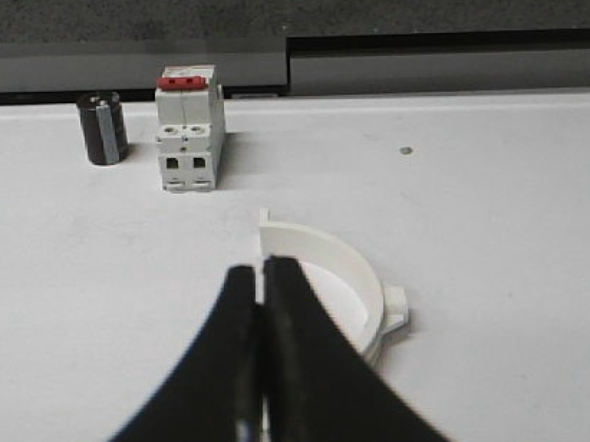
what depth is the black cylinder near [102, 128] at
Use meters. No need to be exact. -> 0.49 meters
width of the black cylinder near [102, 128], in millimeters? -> 30 millimeters
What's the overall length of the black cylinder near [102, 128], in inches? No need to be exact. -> 2 inches
